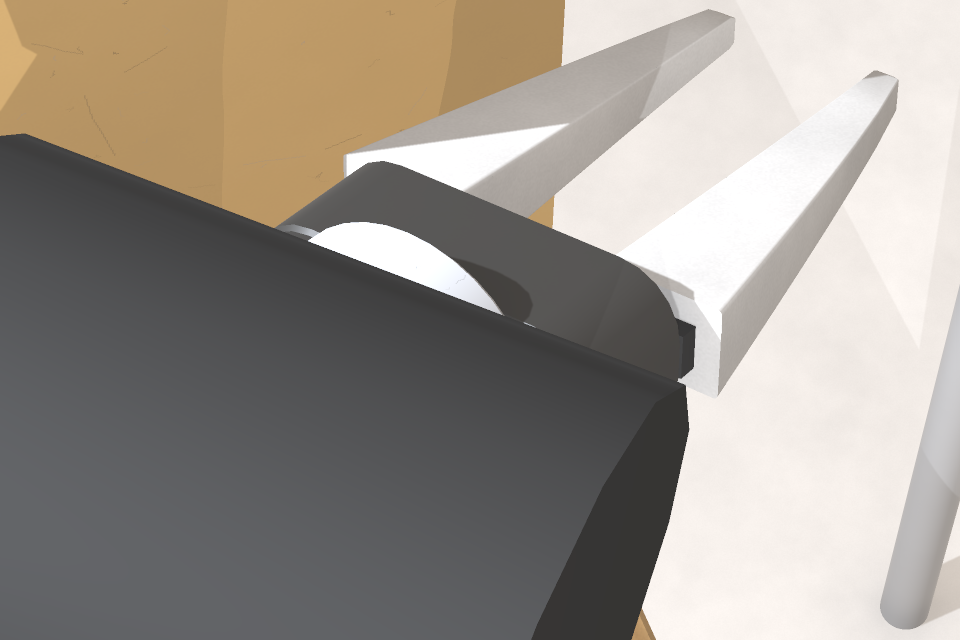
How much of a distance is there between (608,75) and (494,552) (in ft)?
1.32

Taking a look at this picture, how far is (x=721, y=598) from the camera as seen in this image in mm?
1953

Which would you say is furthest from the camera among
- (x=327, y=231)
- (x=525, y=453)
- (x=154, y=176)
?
(x=154, y=176)

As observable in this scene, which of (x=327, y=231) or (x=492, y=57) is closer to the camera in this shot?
(x=327, y=231)

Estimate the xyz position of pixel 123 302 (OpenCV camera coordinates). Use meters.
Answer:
(-0.047, -0.002, 0.455)

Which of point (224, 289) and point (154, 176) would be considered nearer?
point (224, 289)

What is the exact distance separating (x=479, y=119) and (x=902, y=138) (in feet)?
4.40

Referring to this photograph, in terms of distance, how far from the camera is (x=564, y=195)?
82.46 inches

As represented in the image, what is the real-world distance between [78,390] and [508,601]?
64mm

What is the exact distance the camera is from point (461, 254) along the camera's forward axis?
0.74m

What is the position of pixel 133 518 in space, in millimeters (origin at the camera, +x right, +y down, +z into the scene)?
(-45, 26, 442)

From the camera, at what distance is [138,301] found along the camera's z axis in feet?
1.50

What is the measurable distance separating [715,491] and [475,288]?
1.28m

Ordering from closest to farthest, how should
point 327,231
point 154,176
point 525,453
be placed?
point 525,453 → point 327,231 → point 154,176

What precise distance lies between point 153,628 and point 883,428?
1.60 meters

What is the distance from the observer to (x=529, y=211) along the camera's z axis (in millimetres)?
805

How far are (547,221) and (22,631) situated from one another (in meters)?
0.54

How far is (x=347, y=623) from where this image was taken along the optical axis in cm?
43.5

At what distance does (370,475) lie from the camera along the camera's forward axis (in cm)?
44.2

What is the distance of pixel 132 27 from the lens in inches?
32.39

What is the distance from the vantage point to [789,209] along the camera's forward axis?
777 millimetres

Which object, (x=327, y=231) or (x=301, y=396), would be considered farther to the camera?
(x=327, y=231)

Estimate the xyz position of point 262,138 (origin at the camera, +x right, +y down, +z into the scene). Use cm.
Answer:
(-5.6, -4.7, 88.2)
